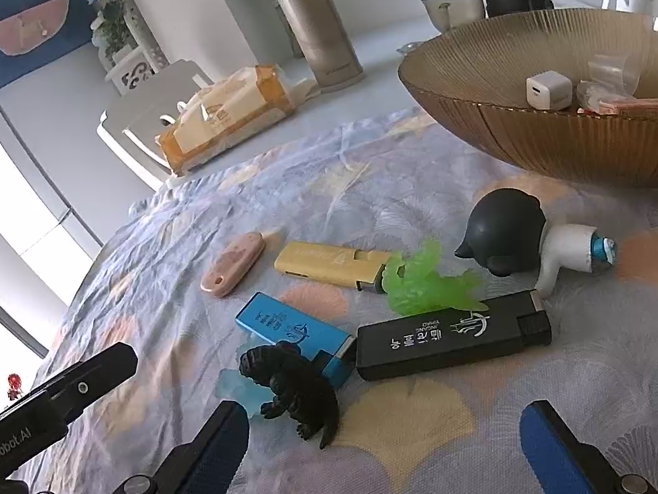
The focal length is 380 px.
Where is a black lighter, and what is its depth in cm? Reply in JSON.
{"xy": [452, 337], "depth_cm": 15.2}
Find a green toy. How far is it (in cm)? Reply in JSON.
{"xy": [427, 284], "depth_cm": 15.6}
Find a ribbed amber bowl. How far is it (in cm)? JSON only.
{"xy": [594, 148], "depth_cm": 13.0}
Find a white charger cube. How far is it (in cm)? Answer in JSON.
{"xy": [549, 91], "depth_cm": 23.7}
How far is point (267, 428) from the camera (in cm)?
16.6
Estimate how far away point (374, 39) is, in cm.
68.9
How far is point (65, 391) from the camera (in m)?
0.117
